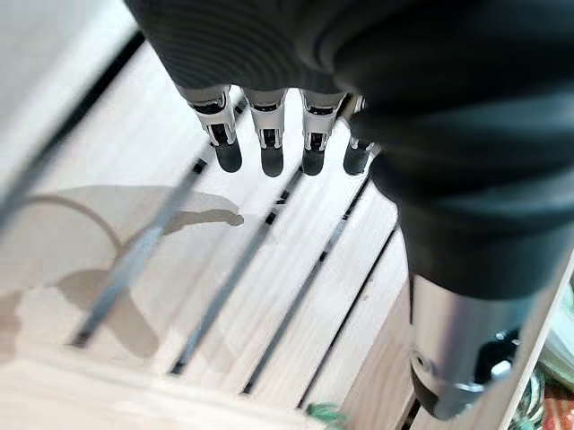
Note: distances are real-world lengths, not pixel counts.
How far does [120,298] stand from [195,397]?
3.80 inches

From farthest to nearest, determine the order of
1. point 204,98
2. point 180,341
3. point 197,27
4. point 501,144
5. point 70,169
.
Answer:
point 180,341, point 70,169, point 204,98, point 197,27, point 501,144

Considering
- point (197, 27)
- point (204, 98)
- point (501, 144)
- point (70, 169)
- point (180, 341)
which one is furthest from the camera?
point (180, 341)

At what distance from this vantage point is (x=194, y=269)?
0.209m

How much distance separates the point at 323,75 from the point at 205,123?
7.5 centimetres

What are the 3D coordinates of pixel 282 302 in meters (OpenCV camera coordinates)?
(-0.010, 0.065, 0.257)

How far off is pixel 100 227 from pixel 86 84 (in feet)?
0.263

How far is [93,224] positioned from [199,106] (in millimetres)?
107

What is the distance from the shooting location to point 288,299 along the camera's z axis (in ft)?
0.851

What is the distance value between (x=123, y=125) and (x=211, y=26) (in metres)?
0.135

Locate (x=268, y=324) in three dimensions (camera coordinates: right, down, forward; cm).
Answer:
(-2.2, 8.4, 25.4)

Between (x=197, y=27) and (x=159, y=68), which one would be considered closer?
(x=197, y=27)

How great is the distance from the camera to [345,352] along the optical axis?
1.016 ft

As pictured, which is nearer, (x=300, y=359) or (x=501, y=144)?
(x=501, y=144)

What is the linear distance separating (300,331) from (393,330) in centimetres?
11.7

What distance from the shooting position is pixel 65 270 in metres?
0.170

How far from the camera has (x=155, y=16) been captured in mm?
62

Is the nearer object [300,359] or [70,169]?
[70,169]

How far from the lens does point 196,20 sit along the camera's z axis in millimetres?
61

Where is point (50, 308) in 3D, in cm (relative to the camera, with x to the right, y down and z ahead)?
(-14.6, 4.6, 17.0)

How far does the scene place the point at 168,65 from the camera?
0.082 metres

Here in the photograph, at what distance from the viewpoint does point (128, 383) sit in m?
0.187

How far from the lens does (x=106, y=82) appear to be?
0.523ft
